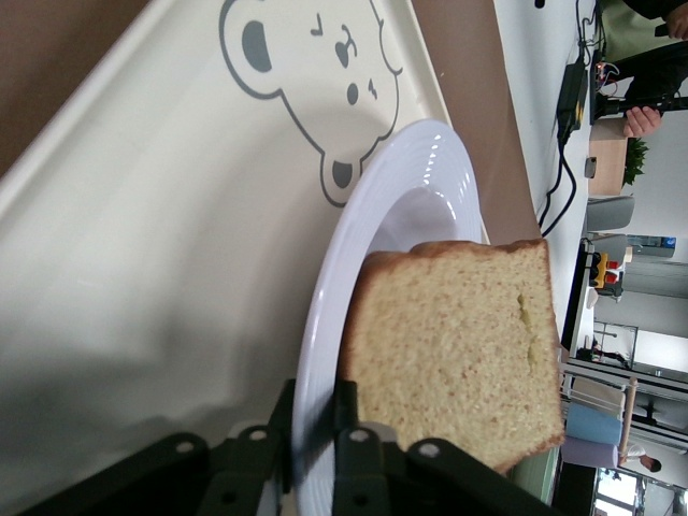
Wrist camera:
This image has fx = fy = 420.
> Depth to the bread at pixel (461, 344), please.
approx. 18.6 cm
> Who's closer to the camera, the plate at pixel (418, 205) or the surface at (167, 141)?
the surface at (167, 141)
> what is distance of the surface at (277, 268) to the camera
approx. 17.2 cm
